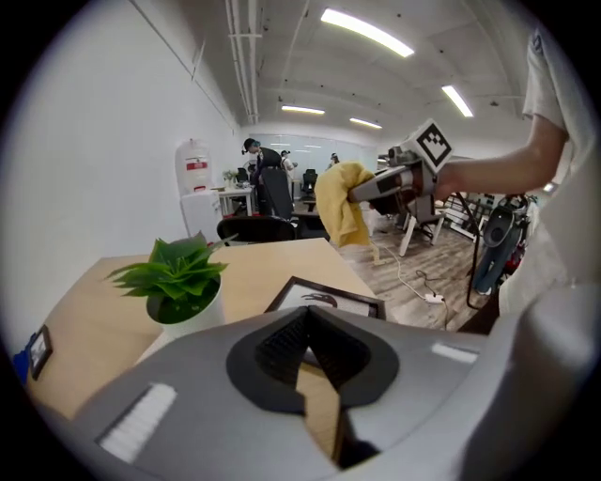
I want the one farther from the camera, the cloth at <341, 203> or pixel <390, 231>.
=> Pixel <390, 231>
what's the real distance the cloth at <341, 203> to pixel <416, 259>
A rough figure will do.
=> Approximately 2.1 metres
Find the distance between pixel <196, 318> and the camera. A rough figure will do.
=> Approximately 0.1 metres
